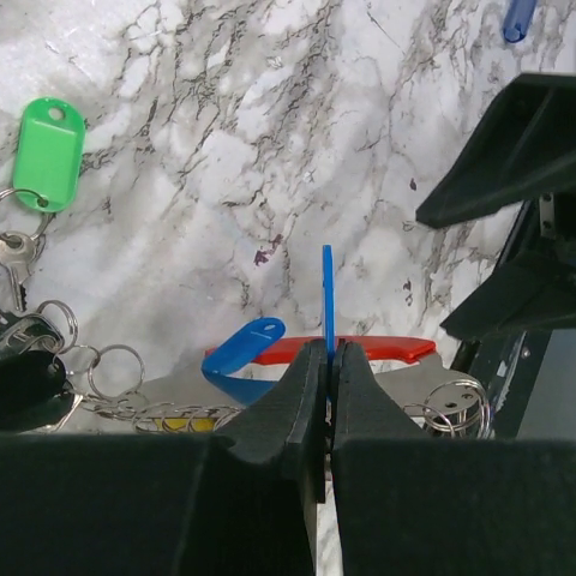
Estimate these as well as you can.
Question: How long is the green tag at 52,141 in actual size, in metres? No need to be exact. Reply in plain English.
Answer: The estimated length of the green tag at 52,141 is 0.05 metres.

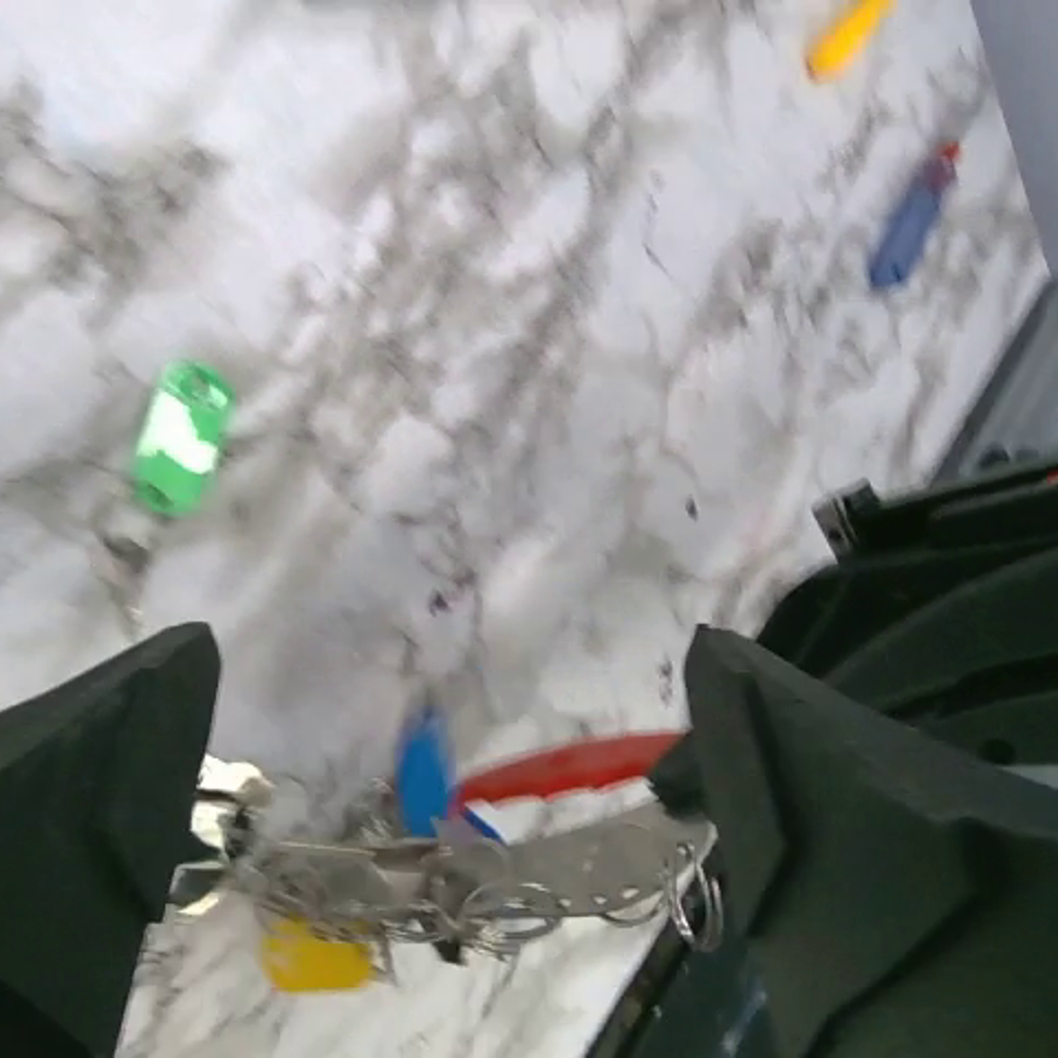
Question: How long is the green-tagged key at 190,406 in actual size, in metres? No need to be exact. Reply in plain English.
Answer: The estimated length of the green-tagged key at 190,406 is 0.05 metres.

